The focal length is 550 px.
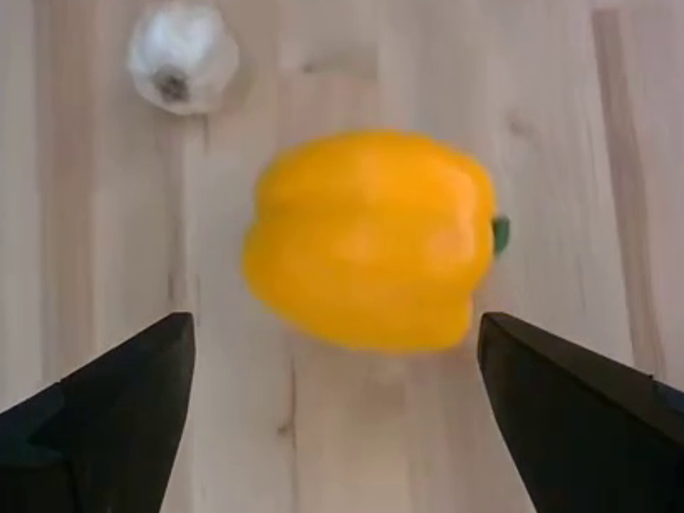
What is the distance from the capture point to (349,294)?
0.165 metres

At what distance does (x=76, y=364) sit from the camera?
23.6 cm

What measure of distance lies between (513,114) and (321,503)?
17.7 cm

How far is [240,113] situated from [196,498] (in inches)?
6.57

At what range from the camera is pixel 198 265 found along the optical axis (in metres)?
0.236

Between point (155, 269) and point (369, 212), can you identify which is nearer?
point (369, 212)

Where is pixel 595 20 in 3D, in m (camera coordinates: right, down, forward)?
(0.104, -0.097, 0.230)

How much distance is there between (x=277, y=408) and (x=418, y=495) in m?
0.065

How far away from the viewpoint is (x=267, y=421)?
0.226 metres

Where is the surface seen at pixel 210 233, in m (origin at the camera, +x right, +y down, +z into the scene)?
(-0.058, -0.010, 0.237)

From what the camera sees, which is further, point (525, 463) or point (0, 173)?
point (0, 173)

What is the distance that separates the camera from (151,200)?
240mm

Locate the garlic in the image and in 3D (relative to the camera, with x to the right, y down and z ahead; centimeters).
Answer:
(181, 57), at (-6.1, -7.6, 20.3)

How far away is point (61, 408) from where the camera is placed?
0.214 feet

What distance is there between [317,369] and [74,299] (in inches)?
4.52

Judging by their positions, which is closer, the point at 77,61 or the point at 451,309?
the point at 451,309

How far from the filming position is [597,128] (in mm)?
226

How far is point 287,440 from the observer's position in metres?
0.225

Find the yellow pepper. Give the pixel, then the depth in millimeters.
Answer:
[373,240], 161 millimeters
